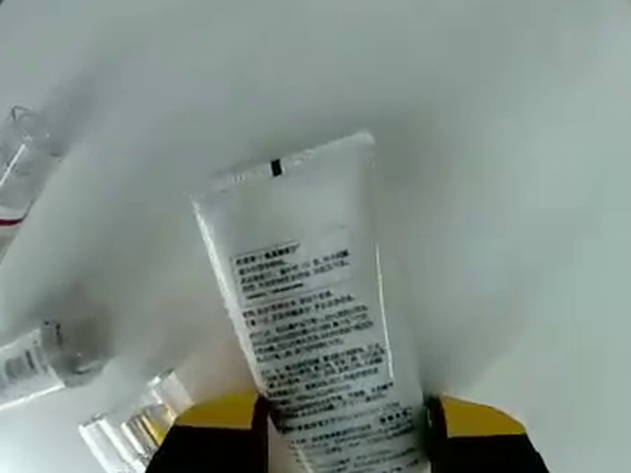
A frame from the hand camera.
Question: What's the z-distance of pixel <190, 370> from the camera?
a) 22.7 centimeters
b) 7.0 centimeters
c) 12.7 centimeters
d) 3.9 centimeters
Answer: c

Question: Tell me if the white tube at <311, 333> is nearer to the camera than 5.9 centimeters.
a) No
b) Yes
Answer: a

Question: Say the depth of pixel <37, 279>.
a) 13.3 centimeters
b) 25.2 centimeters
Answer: a

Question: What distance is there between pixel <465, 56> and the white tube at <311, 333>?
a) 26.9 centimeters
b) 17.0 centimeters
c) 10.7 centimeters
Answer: c

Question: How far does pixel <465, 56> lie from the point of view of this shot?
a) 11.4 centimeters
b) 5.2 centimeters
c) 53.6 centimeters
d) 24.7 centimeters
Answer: a

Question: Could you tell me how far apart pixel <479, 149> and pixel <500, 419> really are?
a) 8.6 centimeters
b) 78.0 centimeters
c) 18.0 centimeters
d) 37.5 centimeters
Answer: a

